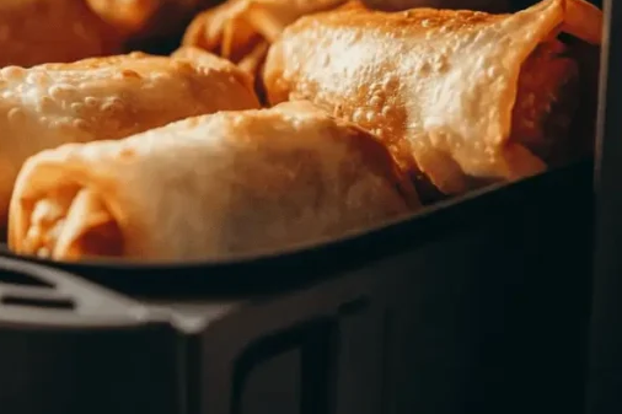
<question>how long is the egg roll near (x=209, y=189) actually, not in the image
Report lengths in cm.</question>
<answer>9.3 centimetres.</answer>
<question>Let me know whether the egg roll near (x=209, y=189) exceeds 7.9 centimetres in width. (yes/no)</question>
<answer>No.</answer>
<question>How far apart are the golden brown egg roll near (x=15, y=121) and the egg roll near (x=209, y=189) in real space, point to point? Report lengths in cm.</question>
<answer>6.6 centimetres.</answer>
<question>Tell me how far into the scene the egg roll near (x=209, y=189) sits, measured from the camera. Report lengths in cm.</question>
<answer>63.3 centimetres.</answer>
